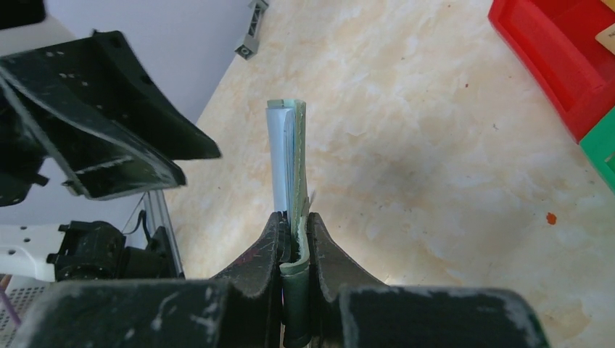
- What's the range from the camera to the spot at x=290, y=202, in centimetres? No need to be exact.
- 13 cm from the camera.
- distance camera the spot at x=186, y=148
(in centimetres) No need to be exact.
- Roughly 23 cm.
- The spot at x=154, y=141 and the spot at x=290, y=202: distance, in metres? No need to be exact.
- Looks like 0.15 m.
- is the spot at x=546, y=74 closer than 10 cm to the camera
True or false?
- False.
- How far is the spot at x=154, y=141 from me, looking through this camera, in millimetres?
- Approximately 228 mm.
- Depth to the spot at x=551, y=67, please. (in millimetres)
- Maybe 178 mm.
